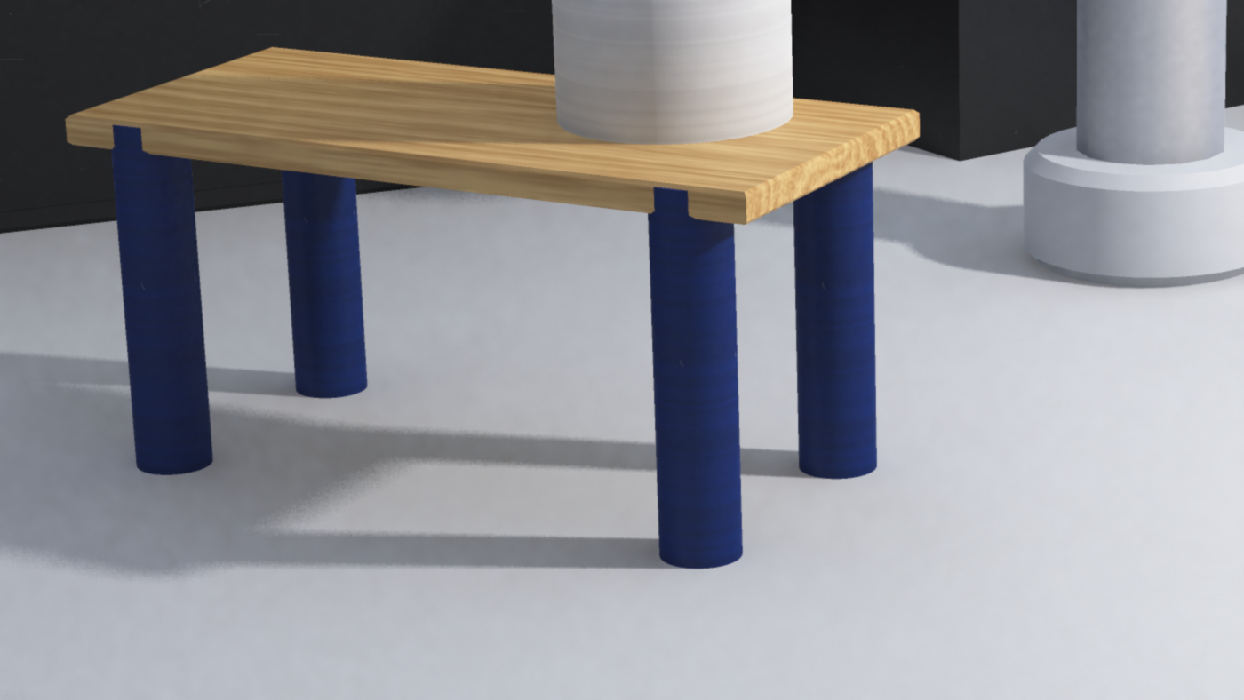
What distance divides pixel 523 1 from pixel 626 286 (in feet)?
0.490

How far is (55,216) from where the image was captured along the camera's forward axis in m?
1.181

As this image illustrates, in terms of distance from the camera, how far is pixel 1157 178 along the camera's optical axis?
1060 mm

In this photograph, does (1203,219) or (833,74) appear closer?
(1203,219)

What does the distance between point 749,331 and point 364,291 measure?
131 mm

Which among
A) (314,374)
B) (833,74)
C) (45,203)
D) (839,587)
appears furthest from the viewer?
(833,74)

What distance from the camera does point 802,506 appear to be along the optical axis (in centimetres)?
89.3

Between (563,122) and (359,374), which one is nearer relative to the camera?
(563,122)

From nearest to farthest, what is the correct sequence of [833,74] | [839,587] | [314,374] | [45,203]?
[839,587], [314,374], [45,203], [833,74]

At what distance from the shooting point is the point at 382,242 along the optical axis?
3.777 ft

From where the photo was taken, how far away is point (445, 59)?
119.8 centimetres

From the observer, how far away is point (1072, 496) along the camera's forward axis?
0.893m

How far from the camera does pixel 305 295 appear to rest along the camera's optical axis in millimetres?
985

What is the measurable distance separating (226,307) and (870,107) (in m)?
0.269

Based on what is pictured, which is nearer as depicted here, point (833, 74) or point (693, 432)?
point (693, 432)

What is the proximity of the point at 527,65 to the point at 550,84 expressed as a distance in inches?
10.93

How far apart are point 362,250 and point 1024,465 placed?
30.1 centimetres

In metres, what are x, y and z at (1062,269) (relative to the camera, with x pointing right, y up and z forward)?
(0.135, 0.025, 1.081)

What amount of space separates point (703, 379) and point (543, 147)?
0.074m

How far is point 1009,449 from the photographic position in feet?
3.051

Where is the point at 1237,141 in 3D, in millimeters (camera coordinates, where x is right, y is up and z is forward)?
(192, 65, 1096)

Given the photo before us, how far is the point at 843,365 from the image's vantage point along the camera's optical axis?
2.962ft

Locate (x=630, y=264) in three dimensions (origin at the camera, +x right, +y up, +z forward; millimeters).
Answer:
(3, 27, 1115)
